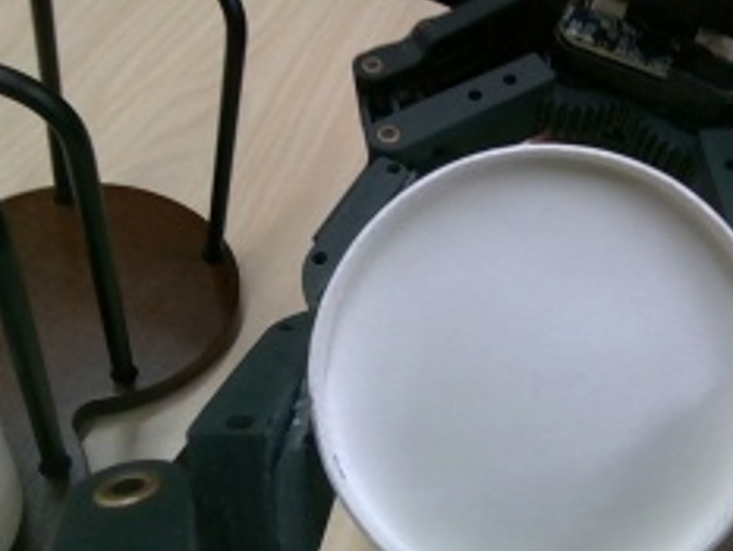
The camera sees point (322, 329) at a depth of 82 millimetres.
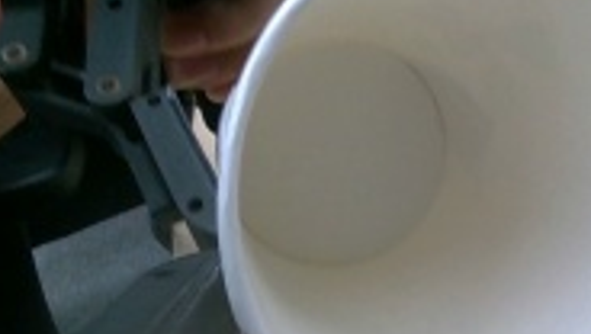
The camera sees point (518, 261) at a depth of 130 millimetres.
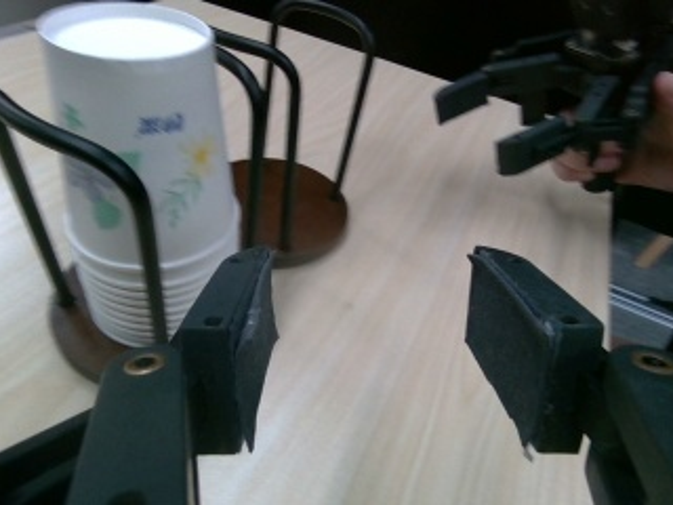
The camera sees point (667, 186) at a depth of 323 millimetres.
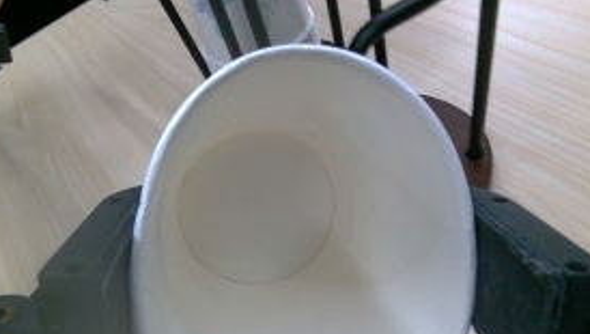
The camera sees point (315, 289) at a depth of 129 millimetres.
